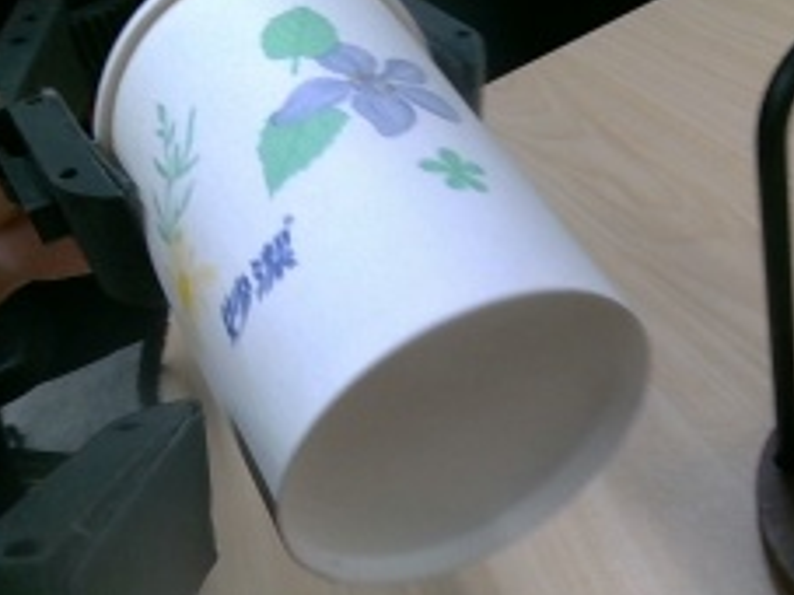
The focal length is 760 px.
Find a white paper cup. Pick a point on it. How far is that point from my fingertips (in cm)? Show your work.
Where the fingertips would meet: pixel (495, 435), depth ≈ 11.2 cm
White paper cup: pixel (414, 330), depth ≈ 8.1 cm
Ahead = object depth - fingertip depth = 8.1 - 11.2 = -3.1 cm
Right of the fingertips ≈ -1.1 cm
Down from the fingertips ≈ -1.3 cm
Total distance = sqrt(ahead^2 + right^2 + down^2) = sqrt((-3.1)^2 + (-1.1)^2 + (-1.3)^2) = 3.5 cm
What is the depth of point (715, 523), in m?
0.23
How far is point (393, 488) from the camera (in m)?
0.10
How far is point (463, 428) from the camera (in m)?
0.10
